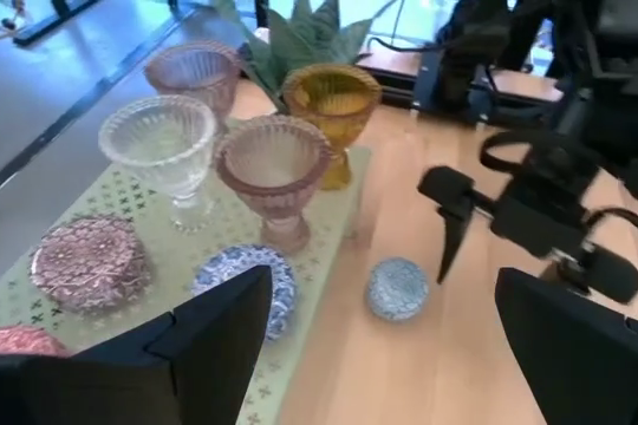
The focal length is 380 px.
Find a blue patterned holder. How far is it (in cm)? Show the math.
Pixel: (397, 288)
Edges: (398, 257), (398, 321)
Apparent size = 321 - 257 = 64 px
Real size ~ 6.5 cm
Depth = focal length * real size / apparent size = 380 * 6.5 / 64 = 38.6 cm
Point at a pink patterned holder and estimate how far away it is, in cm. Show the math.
Pixel: (274, 157)
Edges: (215, 166), (313, 192)
Apparent size = sqrt((313 - 215)**2 + (192 - 166)**2) = 101 px
Real size ~ 5.8 cm
Depth = focal length * real size / apparent size = 380 * 5.8 / 101 = 21.8 cm
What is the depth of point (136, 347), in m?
0.060
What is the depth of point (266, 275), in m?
0.102
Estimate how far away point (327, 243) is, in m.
0.297
